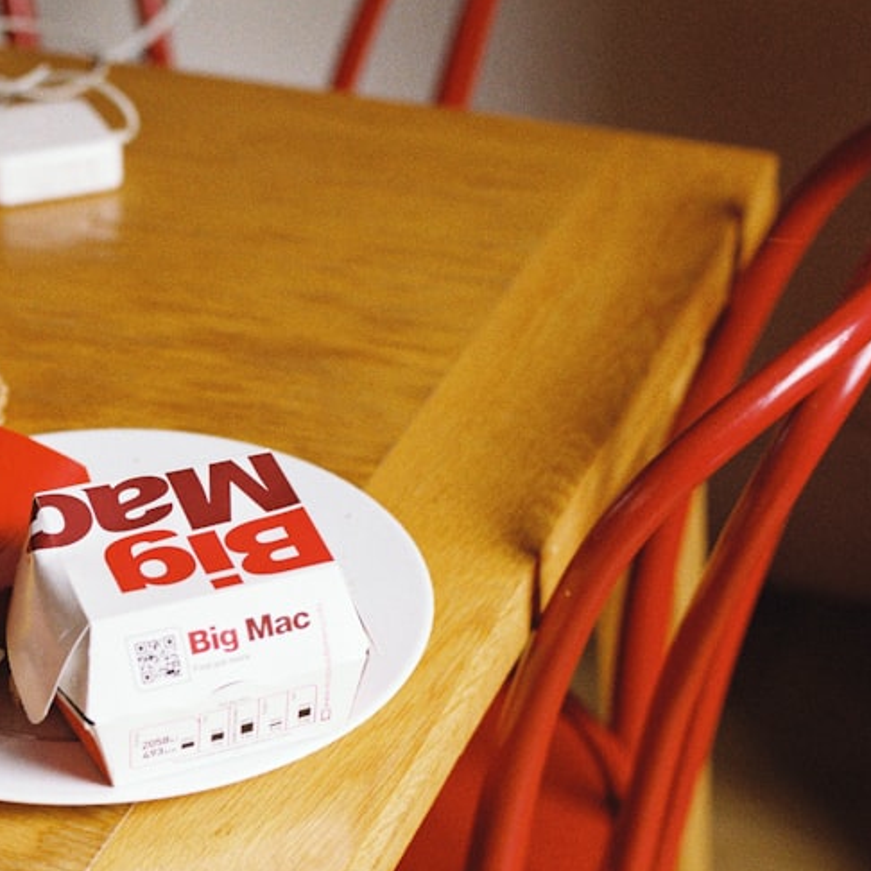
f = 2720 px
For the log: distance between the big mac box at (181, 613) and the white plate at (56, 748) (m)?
Going straight from the big mac box at (181, 613) to the white plate at (56, 748) covers 0.10 meters.

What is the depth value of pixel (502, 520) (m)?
Measured from the camera, pixel (502, 520) is 1.39 meters away.

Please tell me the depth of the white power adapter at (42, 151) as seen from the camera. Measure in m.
The white power adapter at (42, 151) sits 1.74 meters from the camera.

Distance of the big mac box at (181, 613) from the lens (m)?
The camera is separated from the big mac box at (181, 613) by 1.17 meters.

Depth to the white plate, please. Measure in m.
The white plate lies at roughly 1.23 meters from the camera.

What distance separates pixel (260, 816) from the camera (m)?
Pixel (260, 816) has a depth from the camera of 1.20 meters.

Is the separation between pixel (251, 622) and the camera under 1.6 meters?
Yes

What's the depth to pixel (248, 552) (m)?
The estimated depth of pixel (248, 552) from the camera is 1.19 meters.

